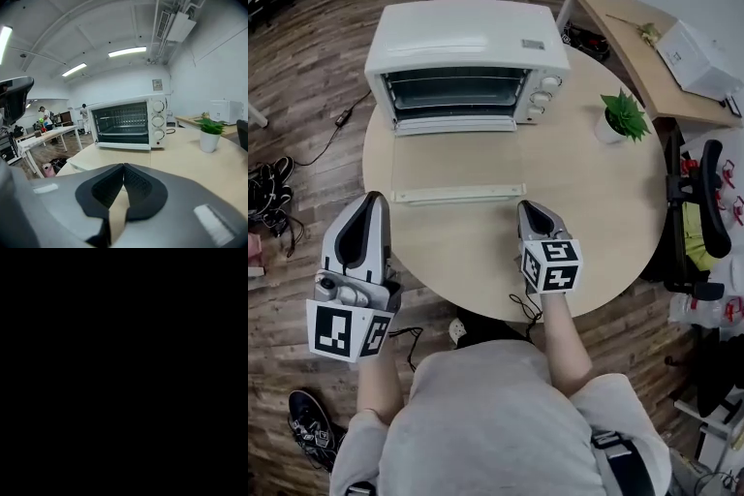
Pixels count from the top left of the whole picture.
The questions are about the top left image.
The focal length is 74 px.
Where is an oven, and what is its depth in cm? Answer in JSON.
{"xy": [128, 123], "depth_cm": 63.1}
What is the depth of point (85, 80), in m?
3.63
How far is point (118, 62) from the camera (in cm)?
287.1
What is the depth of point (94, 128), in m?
0.45
